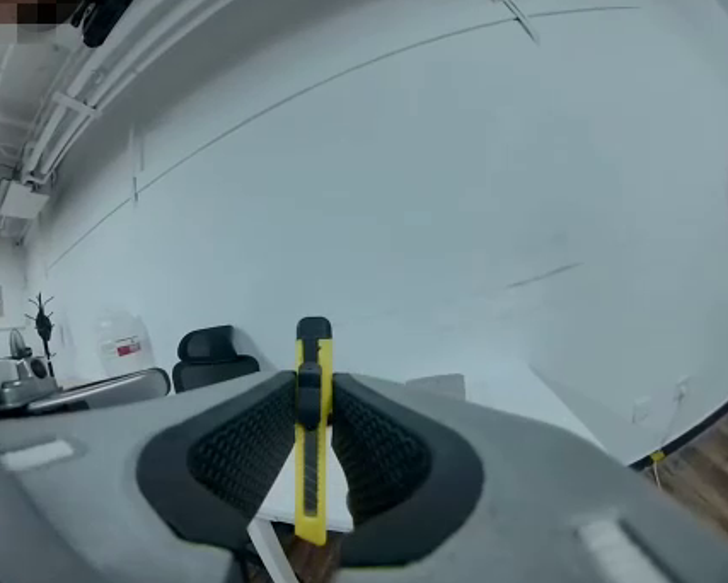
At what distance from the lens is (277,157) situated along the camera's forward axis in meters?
1.032

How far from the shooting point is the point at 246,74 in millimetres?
1003

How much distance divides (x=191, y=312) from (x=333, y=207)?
956mm

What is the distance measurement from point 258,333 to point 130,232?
123.3 centimetres

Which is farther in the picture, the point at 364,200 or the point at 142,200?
the point at 142,200

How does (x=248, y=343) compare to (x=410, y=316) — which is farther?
(x=248, y=343)

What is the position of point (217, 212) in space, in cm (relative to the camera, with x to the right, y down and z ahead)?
(-73.8, -38.9, 112.2)

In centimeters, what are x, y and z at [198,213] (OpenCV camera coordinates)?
(-87.5, -39.6, 114.6)

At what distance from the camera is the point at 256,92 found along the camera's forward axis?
3.308ft

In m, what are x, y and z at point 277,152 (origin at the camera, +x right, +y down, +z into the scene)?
(-0.392, -0.640, 1.029)

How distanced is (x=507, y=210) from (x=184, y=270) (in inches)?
61.30

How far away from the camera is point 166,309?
1255 mm

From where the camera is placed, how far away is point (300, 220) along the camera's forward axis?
104.3cm

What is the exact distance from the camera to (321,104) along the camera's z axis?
3.169 feet

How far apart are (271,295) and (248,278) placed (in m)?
0.150

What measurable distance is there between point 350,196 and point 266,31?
1186 mm

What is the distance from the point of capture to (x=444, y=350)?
97.9 centimetres

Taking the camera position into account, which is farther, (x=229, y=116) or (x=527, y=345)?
(x=229, y=116)

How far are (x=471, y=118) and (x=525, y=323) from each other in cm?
81.0

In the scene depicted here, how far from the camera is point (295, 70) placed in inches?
37.80

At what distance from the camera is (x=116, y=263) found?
52.70 inches
